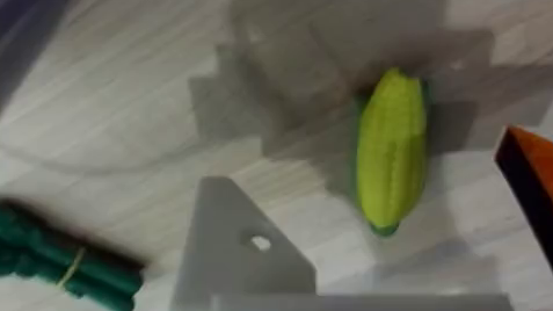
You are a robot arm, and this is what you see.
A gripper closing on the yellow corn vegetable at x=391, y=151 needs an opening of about 0.03 m.
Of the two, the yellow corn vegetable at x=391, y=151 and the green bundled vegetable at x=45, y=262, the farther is the green bundled vegetable.
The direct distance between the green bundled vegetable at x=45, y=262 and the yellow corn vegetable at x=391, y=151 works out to 0.19 m.
